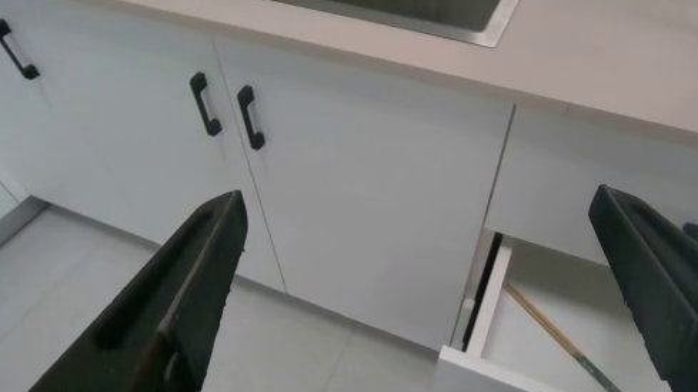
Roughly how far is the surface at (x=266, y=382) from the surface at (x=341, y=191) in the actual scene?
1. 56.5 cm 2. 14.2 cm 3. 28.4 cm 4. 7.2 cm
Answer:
1
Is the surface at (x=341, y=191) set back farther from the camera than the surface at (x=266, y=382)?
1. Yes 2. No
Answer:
2
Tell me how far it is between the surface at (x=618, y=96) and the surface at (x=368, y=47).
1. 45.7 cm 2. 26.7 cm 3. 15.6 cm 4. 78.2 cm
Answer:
2
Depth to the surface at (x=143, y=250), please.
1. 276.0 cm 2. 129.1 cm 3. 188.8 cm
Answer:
2
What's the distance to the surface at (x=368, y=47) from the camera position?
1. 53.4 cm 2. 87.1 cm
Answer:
1
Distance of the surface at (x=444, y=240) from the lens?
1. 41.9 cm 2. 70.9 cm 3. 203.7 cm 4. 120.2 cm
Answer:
2
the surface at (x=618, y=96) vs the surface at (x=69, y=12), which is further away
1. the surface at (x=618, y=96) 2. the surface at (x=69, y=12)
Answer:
2
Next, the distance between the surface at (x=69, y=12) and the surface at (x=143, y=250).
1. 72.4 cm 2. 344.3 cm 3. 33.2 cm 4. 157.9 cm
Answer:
1
